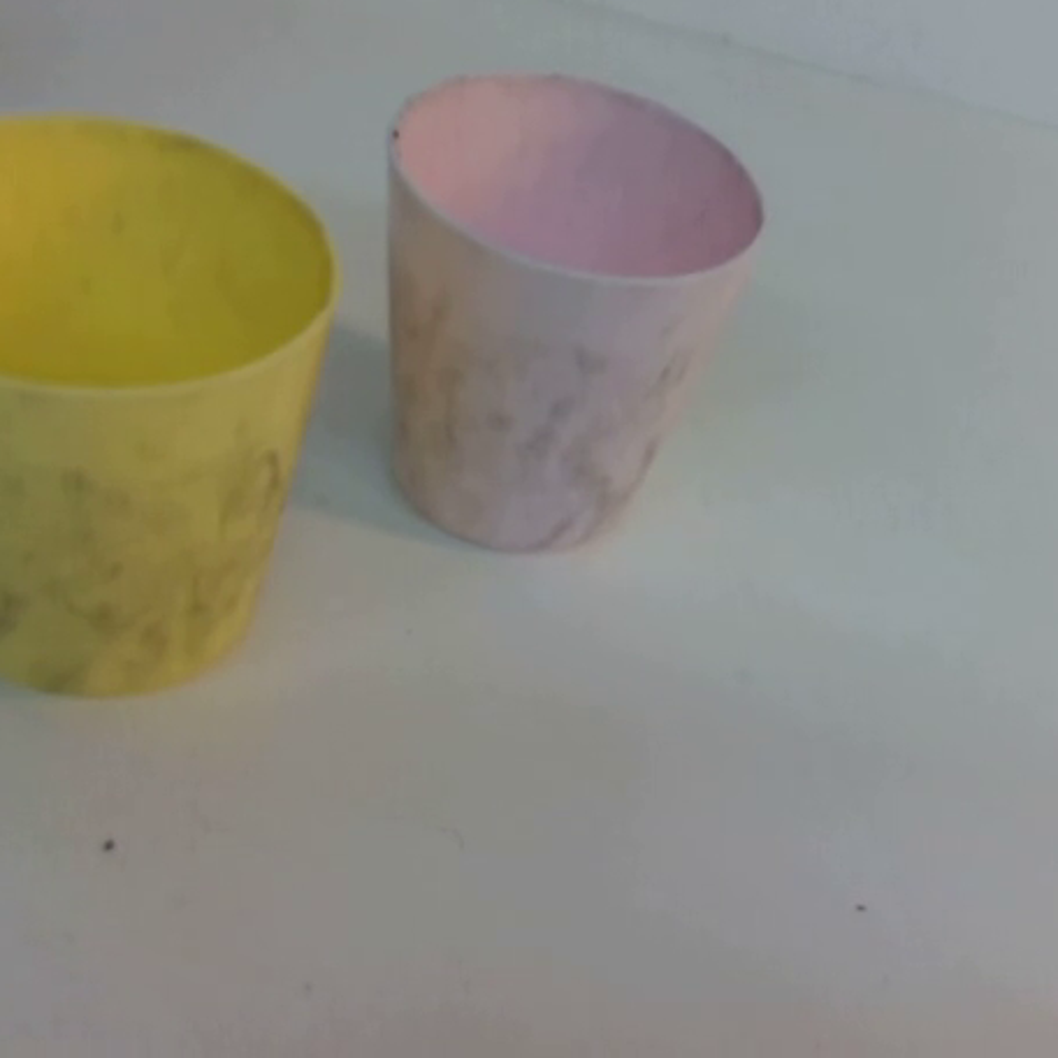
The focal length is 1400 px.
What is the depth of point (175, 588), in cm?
25.3
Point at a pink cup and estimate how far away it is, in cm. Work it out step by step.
Pixel: (571, 228)
Endpoints: (576, 80), (576, 544)
Size in pixels = 544 − 80 = 464 px
Actual size ≈ 10.5 cm
Depth = focal length × actual size ÷ size in pixels = 1400 × 10.5 ÷ 464 = 31.7 cm
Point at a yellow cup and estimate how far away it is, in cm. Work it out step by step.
Pixel: (138, 286)
Endpoints: (138, 126), (138, 690)
Size in pixels = 690 − 126 = 564 px
Actual size ≈ 10.4 cm
Depth = focal length × actual size ÷ size in pixels = 1400 × 10.4 ÷ 564 = 25.8 cm
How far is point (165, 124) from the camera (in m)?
0.42
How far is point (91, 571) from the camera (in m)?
0.24
